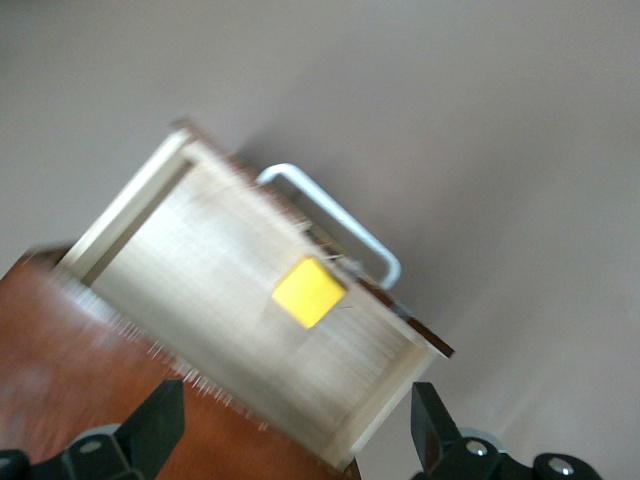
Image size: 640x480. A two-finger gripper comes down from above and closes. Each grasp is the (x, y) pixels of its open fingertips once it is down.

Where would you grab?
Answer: [[338, 230], [353, 212]]

